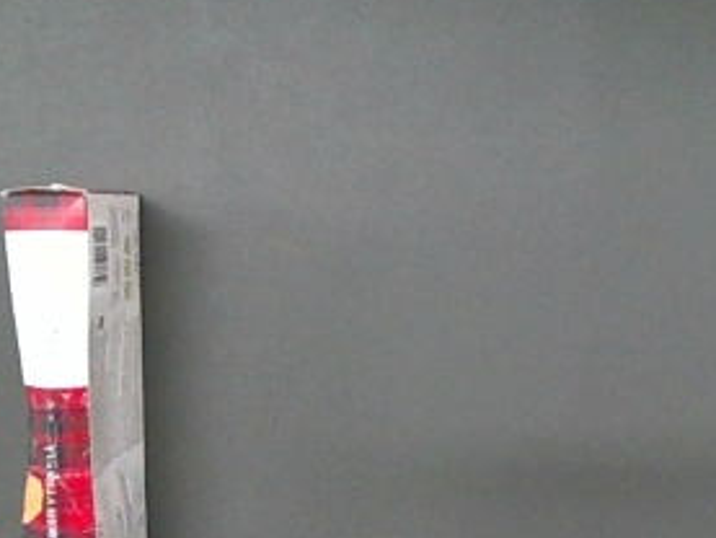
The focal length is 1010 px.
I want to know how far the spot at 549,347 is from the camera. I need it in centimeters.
55.2 cm

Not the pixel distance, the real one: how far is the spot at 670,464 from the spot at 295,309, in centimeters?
22.8 cm

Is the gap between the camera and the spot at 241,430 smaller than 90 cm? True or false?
true

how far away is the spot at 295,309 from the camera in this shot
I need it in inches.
21.8 in

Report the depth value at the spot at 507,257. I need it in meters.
0.550 m

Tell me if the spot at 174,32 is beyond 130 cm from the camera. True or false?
false

